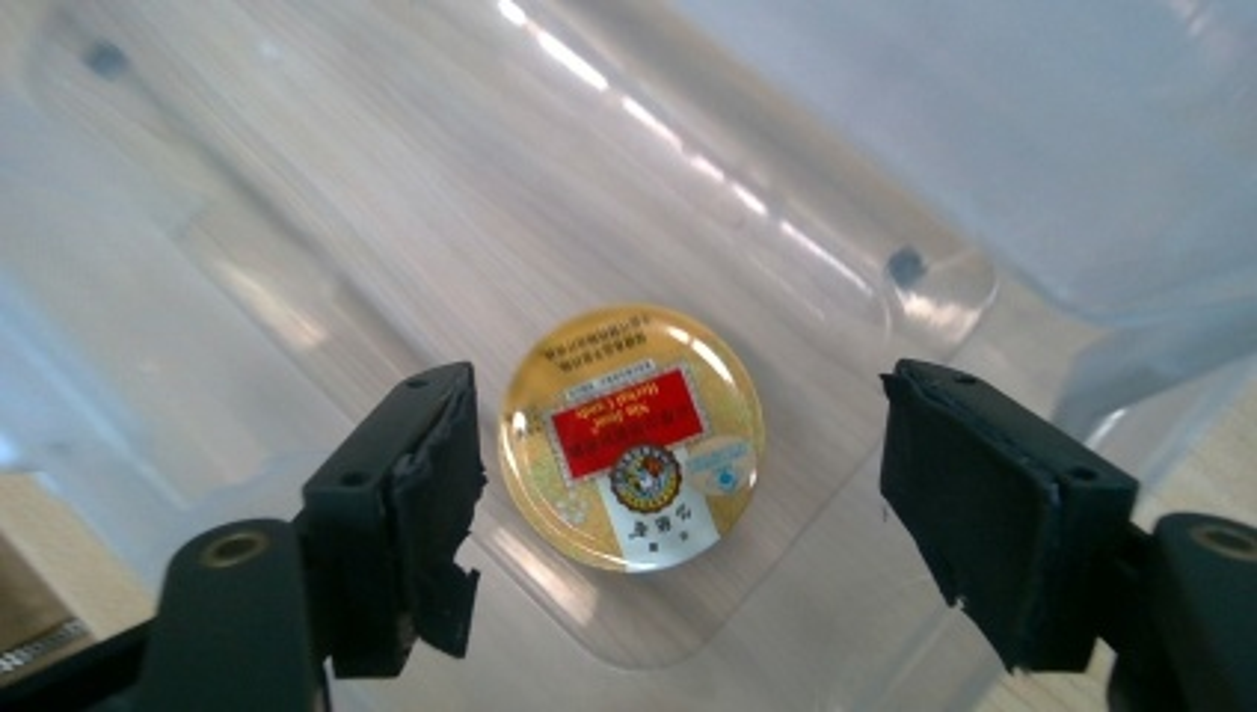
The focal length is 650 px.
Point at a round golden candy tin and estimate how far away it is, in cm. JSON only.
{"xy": [629, 437], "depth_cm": 16.6}
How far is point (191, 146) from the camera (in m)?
0.217
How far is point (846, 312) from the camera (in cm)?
19.4
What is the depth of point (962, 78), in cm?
20.4
